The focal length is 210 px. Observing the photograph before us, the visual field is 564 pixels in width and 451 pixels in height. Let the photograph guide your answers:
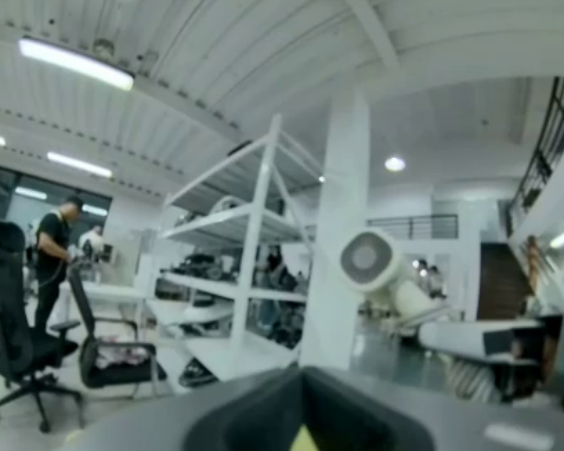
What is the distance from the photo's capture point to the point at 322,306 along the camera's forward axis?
3.546 feet

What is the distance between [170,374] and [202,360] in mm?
906

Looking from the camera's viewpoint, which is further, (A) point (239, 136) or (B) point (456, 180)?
(B) point (456, 180)

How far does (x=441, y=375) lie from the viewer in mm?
1504

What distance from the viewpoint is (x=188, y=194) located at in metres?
2.11

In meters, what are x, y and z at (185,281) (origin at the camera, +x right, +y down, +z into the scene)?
(-0.681, 0.374, 1.367)

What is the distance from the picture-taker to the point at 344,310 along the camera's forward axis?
1088 millimetres

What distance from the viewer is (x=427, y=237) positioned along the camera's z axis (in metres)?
5.58

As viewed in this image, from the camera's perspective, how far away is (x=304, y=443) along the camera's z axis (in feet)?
1.17

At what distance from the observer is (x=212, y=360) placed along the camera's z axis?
3.143ft

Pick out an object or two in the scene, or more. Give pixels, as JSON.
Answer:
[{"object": "hair dryer", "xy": [375, 259]}]

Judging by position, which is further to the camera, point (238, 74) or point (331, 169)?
point (238, 74)

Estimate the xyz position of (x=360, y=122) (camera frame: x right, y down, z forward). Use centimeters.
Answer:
(56.2, -78.5, 145.9)

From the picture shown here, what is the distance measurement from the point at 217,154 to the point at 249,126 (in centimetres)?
93.6

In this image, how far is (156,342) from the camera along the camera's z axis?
2.14 meters

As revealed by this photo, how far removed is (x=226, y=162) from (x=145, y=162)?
3.12 meters

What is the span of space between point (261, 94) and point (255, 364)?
2.39 metres

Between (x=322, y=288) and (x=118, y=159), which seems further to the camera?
(x=118, y=159)
